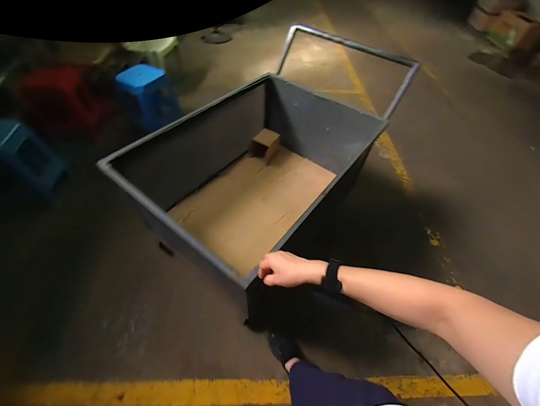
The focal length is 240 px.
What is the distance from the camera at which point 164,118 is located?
1.941m

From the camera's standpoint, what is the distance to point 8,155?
4.428 ft

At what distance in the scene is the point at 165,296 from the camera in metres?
1.246

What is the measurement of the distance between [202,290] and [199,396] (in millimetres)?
429

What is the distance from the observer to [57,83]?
1777 mm

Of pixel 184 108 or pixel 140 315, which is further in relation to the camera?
pixel 184 108

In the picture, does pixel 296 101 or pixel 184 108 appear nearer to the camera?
pixel 296 101

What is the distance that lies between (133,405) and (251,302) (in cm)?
60.9

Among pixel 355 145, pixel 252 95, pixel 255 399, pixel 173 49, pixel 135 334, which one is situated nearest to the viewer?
pixel 255 399

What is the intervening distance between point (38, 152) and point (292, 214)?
1.635m

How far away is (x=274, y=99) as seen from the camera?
1501 millimetres

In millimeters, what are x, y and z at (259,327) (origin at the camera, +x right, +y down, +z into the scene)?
(-49, 591, 1160)

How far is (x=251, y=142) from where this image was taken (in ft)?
5.223

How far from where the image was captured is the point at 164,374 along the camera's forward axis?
111.0 centimetres

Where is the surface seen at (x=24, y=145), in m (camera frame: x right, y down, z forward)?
(-1.444, -0.337, 1.437)

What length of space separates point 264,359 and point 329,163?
1.166m

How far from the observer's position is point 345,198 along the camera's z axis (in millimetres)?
1472

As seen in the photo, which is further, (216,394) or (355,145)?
(355,145)

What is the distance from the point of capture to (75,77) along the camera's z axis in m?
1.855

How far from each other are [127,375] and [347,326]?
1086 millimetres

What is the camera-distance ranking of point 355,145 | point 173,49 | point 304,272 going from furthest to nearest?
point 173,49 → point 355,145 → point 304,272

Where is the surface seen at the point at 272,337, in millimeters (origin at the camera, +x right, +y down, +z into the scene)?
(13, 616, 1124)

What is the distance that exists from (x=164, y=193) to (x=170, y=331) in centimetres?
68.4
